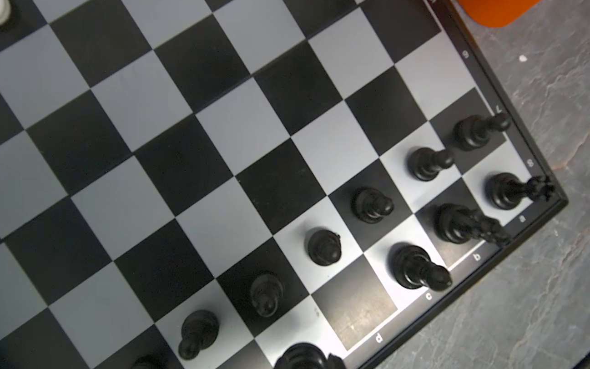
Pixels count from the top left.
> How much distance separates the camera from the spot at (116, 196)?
14.0 centimetres
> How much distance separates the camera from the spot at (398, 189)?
15.0 centimetres
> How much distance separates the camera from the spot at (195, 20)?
14.8 centimetres
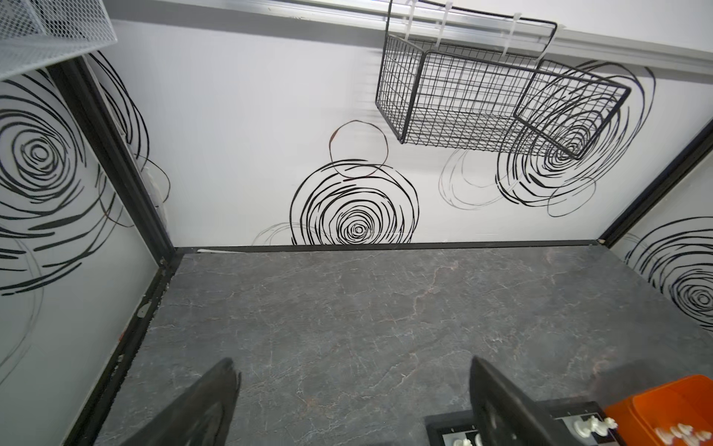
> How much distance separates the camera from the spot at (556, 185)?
61.6 centimetres
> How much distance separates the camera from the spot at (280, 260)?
54.5 centimetres
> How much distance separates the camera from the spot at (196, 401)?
7.1 centimetres
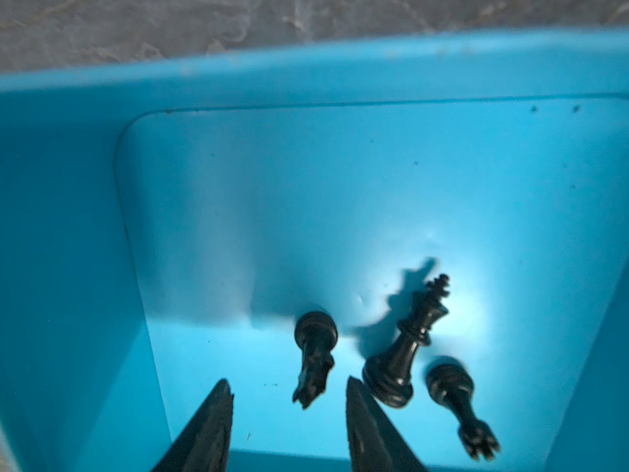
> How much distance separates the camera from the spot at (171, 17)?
8.2 centimetres
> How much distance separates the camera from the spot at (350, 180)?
9.4 centimetres
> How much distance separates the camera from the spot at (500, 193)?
9.5 centimetres
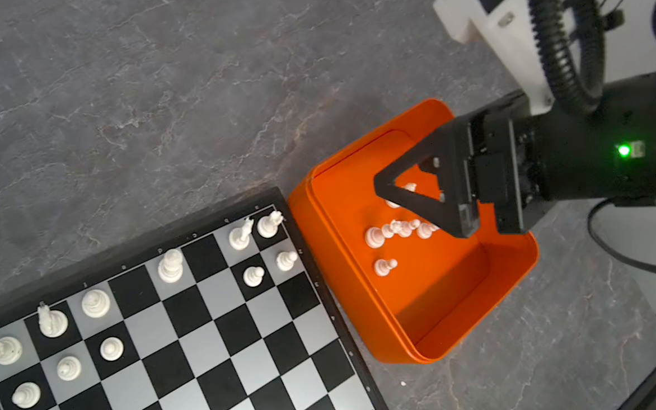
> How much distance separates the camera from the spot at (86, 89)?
31.9 centimetres
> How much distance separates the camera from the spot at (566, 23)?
25.0 centimetres
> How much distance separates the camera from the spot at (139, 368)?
24.9 centimetres
